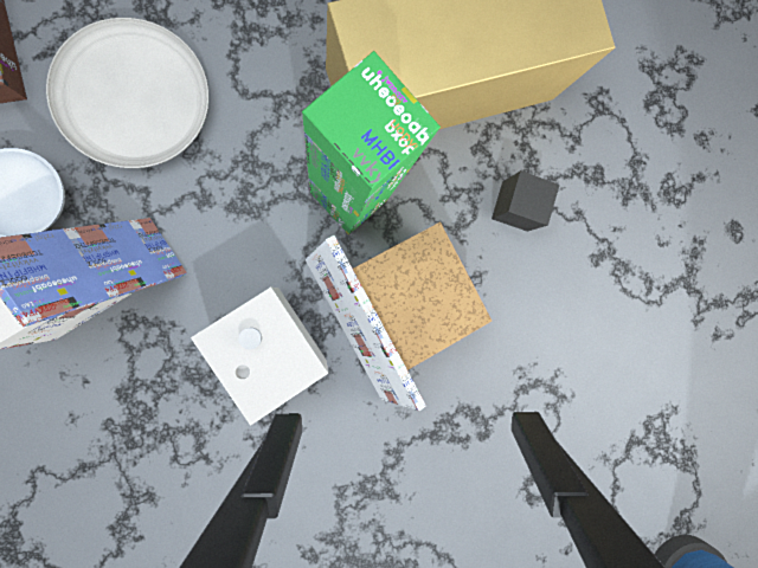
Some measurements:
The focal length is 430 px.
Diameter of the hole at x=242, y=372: 0.012 m
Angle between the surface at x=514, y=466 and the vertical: 90°
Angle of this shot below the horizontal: 82°
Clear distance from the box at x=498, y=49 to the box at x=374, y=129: 0.006 m
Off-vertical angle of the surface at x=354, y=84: 90°
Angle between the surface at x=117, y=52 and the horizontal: 0°
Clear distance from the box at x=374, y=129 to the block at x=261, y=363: 0.090 m
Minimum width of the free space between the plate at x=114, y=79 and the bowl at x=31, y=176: 0.026 m
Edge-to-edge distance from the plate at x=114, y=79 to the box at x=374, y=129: 0.119 m
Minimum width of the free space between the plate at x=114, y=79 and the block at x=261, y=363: 0.159 m
